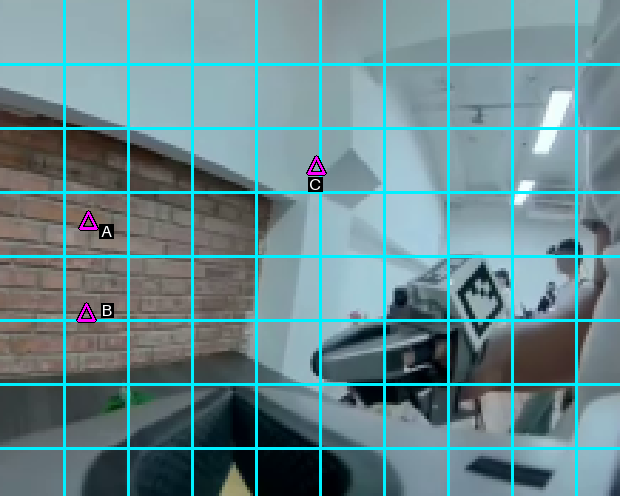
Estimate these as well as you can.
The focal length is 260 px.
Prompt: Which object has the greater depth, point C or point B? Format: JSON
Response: {"answer": "point C"}

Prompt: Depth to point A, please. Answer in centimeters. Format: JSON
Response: {"answer_cm": 52.0}

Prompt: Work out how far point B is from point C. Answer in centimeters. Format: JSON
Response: {"answer_cm": 95.6}

